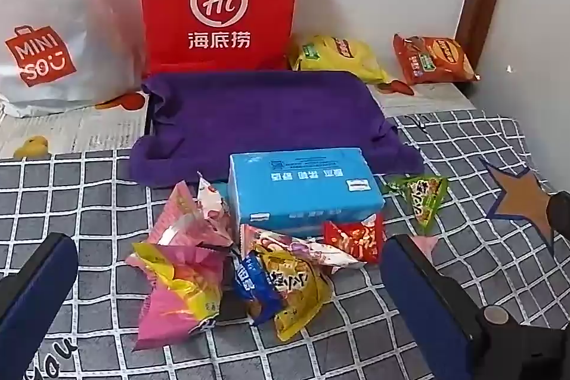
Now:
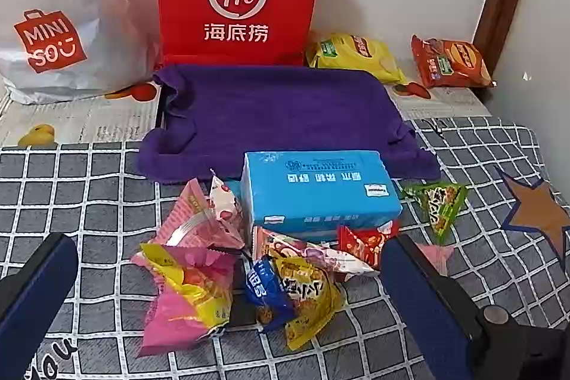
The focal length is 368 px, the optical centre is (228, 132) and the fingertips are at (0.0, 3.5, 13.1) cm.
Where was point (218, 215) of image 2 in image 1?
[206, 215]
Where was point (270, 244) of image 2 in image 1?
[257, 241]
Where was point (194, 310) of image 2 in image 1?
[185, 304]
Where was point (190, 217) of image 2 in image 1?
[179, 218]
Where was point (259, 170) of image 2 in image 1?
[243, 171]
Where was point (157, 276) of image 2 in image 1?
[149, 274]
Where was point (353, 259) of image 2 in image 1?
[338, 252]
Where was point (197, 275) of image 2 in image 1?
[187, 271]
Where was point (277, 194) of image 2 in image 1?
[262, 192]
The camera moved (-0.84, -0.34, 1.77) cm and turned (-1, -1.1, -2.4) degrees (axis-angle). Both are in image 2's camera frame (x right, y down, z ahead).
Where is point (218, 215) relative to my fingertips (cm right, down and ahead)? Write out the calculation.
Match in image 1: (206, 215)
Lens distortion: small
Corrected for the turn = (206, 215) rotated by (1, 1.1, 2.4) degrees = (210, 207)
Disparity in x = 210 - 218 = -8 px, too small to triangulate
Estimated depth ~ 32.8 cm
Right of the camera ~ -0.9 cm
Down from the camera ~ 7.6 cm
Offset = (right, down, depth) - fingertips = (-0.9, 7.6, 32.8) - (0.0, 3.5, 13.1) = (-0.9, 4.1, 19.7) cm
Between the fingers? no
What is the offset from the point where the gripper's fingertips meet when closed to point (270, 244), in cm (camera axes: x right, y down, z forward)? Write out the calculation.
Match in image 1: (257, 241)
Lens distortion: too large to triangulate
Estimated depth ~ 32.6 cm
Right of the camera ~ 3.9 cm
Down from the camera ~ 10.4 cm
Offset = (right, down, depth) - fingertips = (3.9, 10.4, 32.6) - (0.0, 3.5, 13.1) = (3.9, 6.9, 19.5) cm
Between the fingers? no
